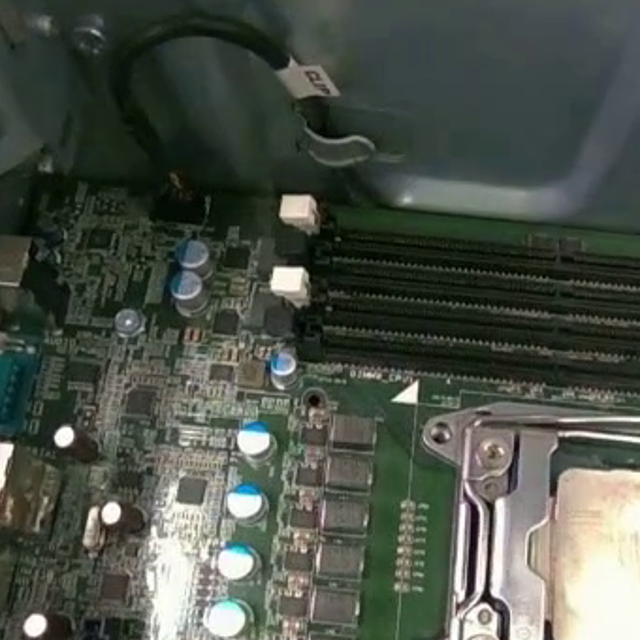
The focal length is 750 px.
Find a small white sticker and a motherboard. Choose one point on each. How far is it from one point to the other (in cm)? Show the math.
Small white sticker: pixel (304, 80), depth ~ 16.5 cm
Motherboard: pixel (337, 465), depth ~ 17.6 cm
Offset across the image ~ 8.6 cm
Depth offset = 17.6 - 16.5 = 1.1 cm
Total distance = sqrt(offset across the image**2 + depth offset**2) = sqrt(8.6**2 + 1.1**2) = 8.7 cm
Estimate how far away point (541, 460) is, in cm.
17.9
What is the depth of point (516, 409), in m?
0.187
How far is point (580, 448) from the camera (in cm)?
18.5
